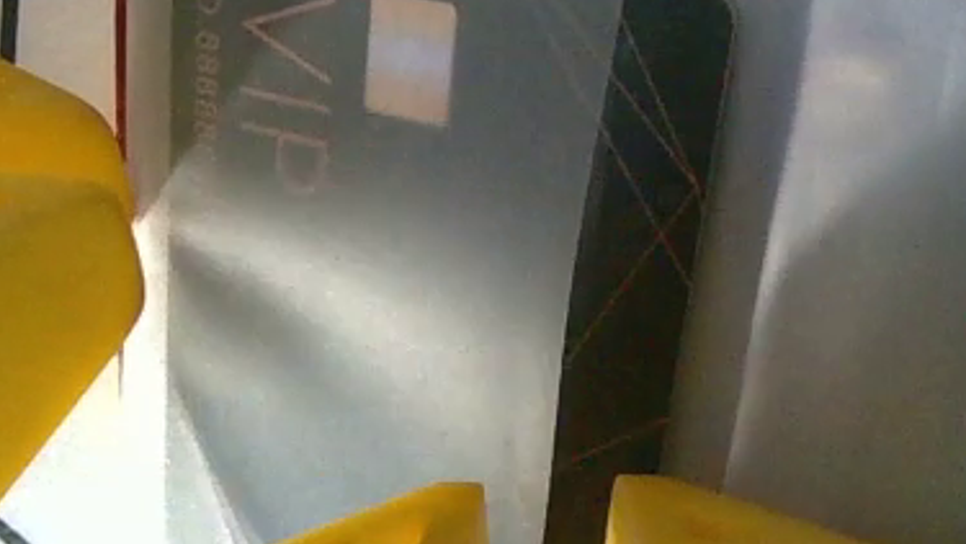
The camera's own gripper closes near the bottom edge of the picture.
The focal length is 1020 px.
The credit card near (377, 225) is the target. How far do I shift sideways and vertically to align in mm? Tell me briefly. That's 16 mm to the left and 24 mm up.
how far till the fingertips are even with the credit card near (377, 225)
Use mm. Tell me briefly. 15 mm forward.
